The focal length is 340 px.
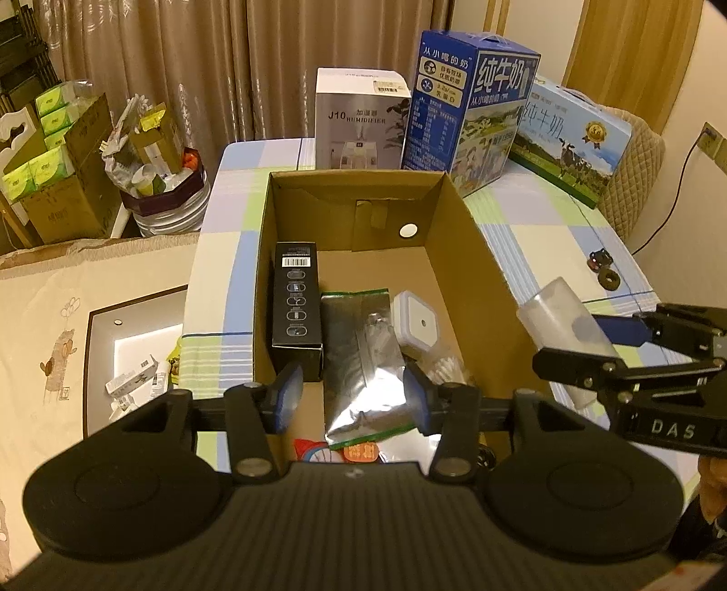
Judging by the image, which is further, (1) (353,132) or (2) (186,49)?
(2) (186,49)

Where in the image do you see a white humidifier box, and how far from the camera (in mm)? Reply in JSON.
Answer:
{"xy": [359, 123], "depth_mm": 448}

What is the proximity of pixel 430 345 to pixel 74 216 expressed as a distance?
3.547 feet

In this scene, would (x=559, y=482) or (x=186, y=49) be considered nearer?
(x=559, y=482)

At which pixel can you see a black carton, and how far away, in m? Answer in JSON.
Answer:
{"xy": [296, 305], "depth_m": 0.310}

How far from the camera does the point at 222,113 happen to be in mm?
1364

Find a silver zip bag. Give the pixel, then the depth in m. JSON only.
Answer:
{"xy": [364, 364], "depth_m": 0.308}

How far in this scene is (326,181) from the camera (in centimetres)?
37.6

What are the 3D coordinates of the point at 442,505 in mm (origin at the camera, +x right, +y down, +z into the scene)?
(15, 38, 49)

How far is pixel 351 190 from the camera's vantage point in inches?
15.33

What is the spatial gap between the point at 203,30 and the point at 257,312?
145.8 cm

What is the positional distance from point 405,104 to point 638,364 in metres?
0.530

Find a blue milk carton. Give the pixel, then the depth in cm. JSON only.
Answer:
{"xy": [468, 105], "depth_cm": 39.1}

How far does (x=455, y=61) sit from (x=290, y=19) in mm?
1147

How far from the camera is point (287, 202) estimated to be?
1.290 ft

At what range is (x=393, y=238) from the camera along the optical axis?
462mm

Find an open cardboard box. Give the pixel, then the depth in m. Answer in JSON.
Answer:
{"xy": [459, 255], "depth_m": 0.371}

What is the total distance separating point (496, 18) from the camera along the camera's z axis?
0.749 meters

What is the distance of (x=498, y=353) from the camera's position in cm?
29.7

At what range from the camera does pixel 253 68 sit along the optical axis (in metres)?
1.170

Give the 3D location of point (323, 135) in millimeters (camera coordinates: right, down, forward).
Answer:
(-46, -224, 462)

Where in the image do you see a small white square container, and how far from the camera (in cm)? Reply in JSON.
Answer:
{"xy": [416, 325], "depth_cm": 34.8}

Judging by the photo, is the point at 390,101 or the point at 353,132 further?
the point at 353,132
